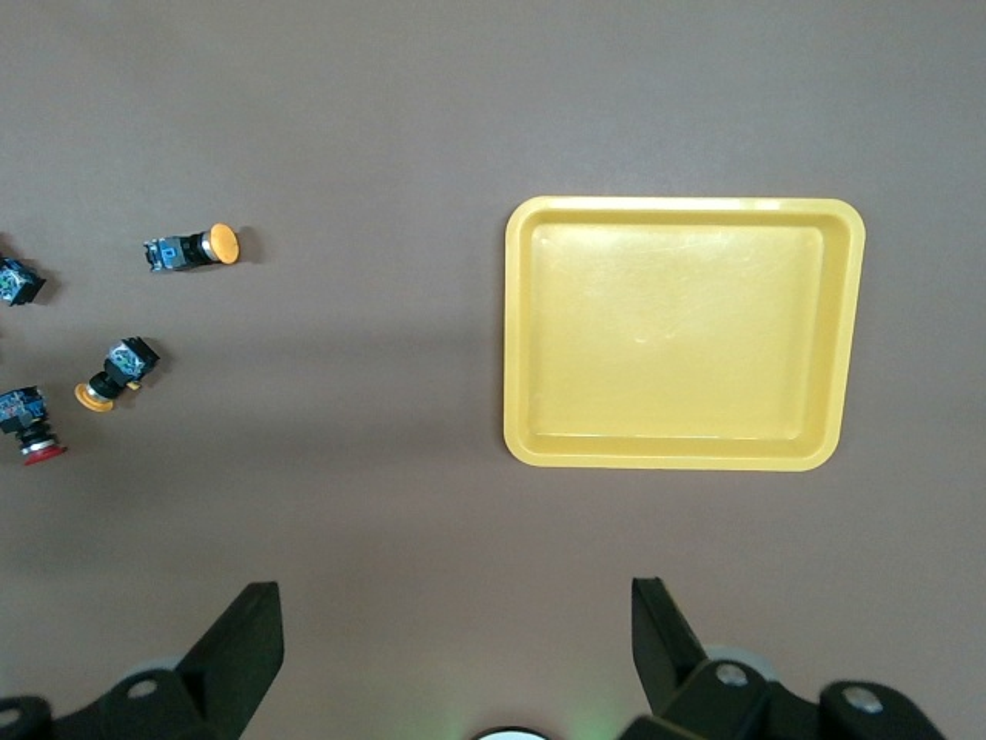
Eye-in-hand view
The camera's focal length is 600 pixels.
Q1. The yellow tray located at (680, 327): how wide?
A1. 33.3 cm.

